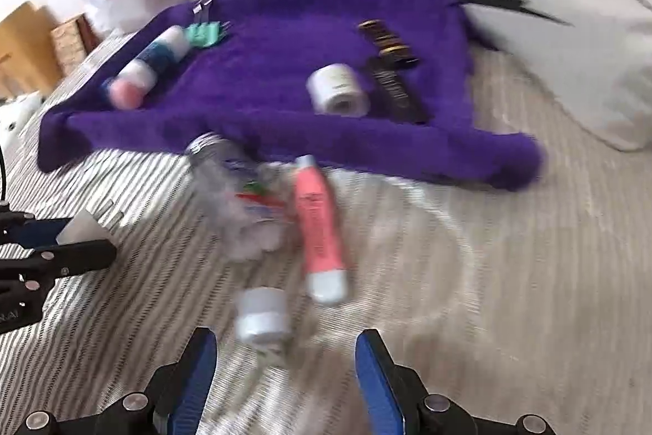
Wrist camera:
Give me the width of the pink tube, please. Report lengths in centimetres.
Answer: 2
